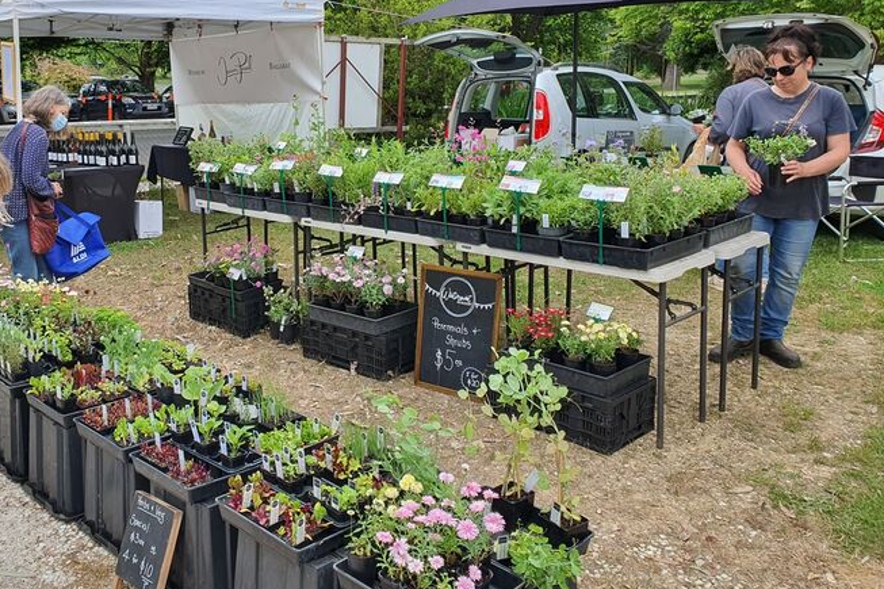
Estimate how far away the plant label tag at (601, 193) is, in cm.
342.8
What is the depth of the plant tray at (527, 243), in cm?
380.9
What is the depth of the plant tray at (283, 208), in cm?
507.4
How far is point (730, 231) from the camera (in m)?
3.908
